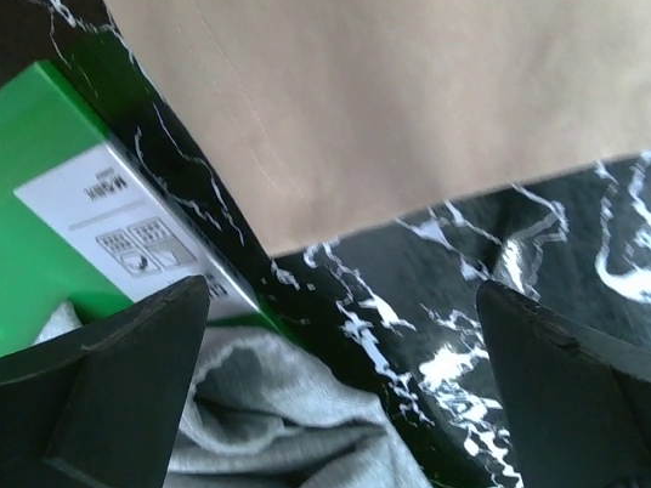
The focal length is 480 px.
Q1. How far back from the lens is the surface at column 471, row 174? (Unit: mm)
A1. 126 millimetres

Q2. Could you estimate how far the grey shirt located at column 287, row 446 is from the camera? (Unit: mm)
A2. 182 millimetres

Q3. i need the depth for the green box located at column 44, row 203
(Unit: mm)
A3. 154 millimetres

